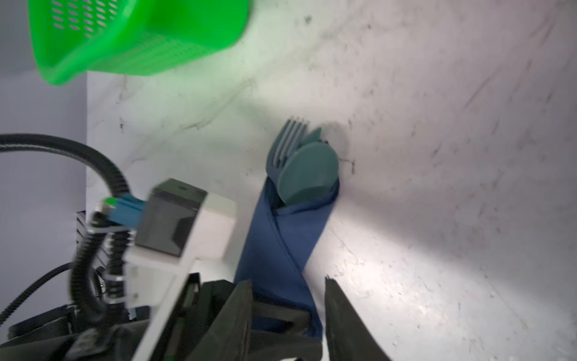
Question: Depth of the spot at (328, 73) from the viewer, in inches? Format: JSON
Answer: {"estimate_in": 5.8}

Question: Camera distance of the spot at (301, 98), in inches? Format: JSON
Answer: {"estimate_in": 6.3}

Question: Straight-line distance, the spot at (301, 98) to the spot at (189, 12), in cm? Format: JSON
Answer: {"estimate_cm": 9.7}

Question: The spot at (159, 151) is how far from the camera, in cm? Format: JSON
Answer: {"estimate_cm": 28.0}

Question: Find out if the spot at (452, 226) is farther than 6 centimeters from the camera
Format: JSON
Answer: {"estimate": true}

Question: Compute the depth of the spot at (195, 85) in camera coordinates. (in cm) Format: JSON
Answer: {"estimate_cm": 23.0}

